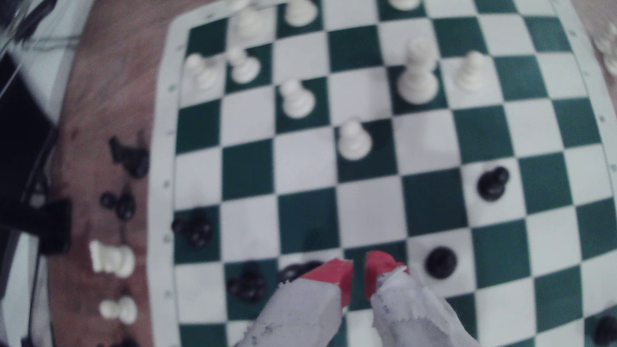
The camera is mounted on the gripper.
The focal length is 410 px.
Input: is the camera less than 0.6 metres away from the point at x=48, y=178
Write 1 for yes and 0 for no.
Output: 1
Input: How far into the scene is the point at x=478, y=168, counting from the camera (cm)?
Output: 22.4 centimetres.
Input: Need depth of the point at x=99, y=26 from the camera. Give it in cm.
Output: 34.7 centimetres.
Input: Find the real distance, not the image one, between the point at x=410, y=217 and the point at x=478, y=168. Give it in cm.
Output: 5.2 centimetres.
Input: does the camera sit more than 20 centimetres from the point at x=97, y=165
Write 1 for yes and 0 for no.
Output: 1
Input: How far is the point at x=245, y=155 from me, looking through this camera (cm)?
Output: 26.0 centimetres.
